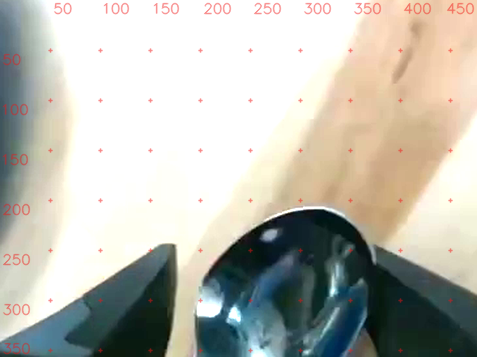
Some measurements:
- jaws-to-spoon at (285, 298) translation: right: 0.1 in, down: 0.2 in, back: 0.4 in
